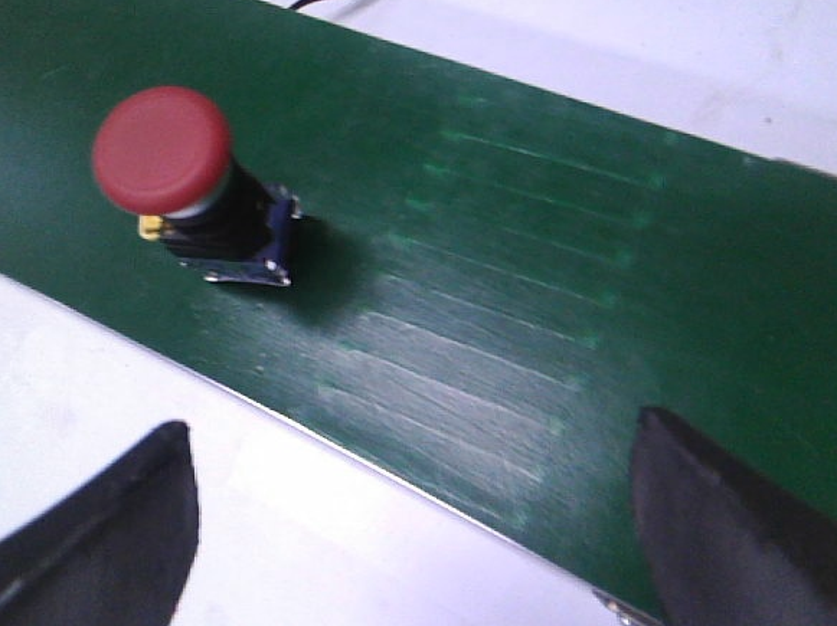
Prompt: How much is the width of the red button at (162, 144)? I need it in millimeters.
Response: Looks like 37 mm.

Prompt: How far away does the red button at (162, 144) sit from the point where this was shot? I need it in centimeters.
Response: Maybe 18.5 cm.

